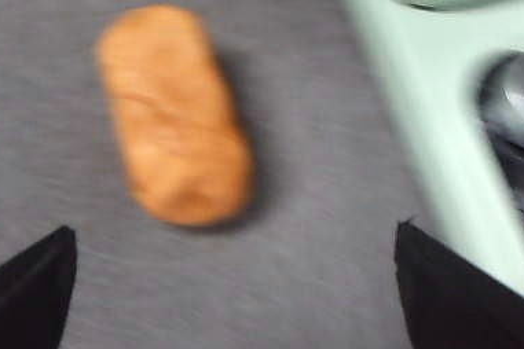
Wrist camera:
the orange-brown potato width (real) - 4.9 cm.
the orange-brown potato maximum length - 9.5 cm.
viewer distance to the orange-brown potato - 24.5 cm.
